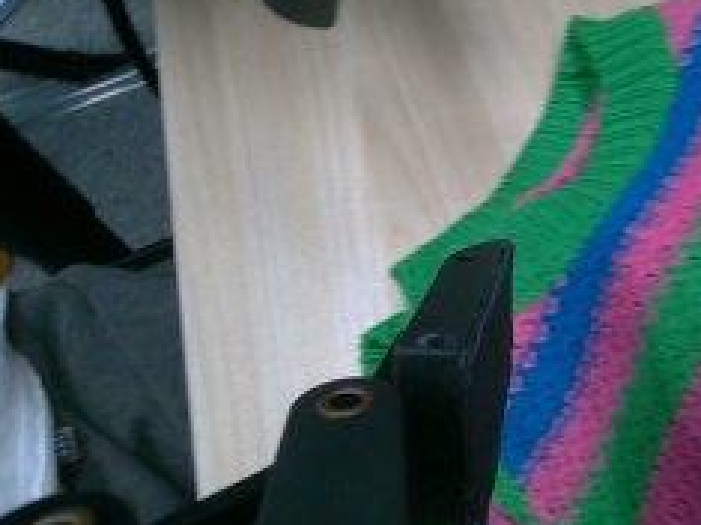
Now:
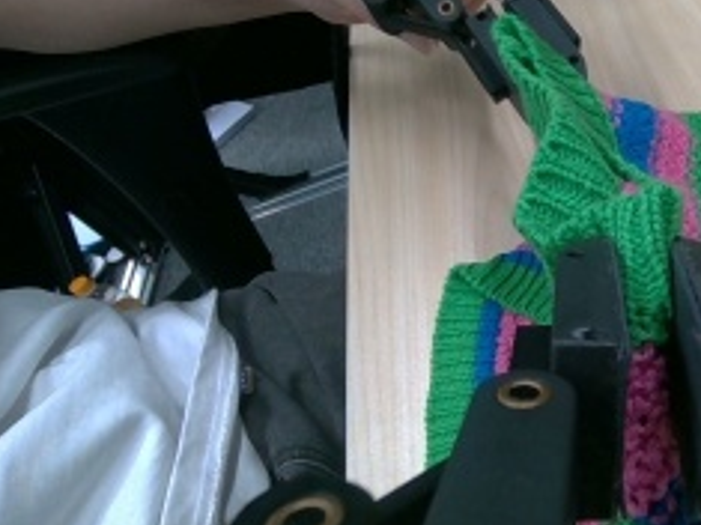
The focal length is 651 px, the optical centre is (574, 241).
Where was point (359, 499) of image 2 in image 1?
on the gripper
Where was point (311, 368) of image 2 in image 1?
[161, 412]
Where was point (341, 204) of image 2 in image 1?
hidden
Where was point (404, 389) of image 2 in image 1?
out of view
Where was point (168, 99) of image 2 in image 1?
out of view
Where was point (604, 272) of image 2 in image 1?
on the gripper
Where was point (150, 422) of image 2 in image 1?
out of view
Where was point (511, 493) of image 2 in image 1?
on the gripper
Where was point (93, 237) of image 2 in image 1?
out of view
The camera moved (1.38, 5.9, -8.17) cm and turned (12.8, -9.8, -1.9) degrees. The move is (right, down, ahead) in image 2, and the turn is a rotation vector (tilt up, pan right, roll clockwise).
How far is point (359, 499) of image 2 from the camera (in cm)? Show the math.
Match in image 1: it moves with the camera, so can't triangulate
Depth by eye ~ 5.6 cm
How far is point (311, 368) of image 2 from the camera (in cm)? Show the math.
Match in image 1: (161, 412)
Lens distortion: small
With the camera's turn undone = (161, 412) rotated by (-12.8, 9.8, 1.9) degrees = (270, 543)
Shift in y = 543 - 368 = 175 px
Pixels from centre = 543 - 241 = 302 px
Depth = (focal length * move down - pixels from centre * move ahead) / shift = (651 * 5.9 - 302 * (-8.17)) / 175 = (3840.9 - (-2467.34)) / 175 = 6308.24 / 175 = 36.0 cm
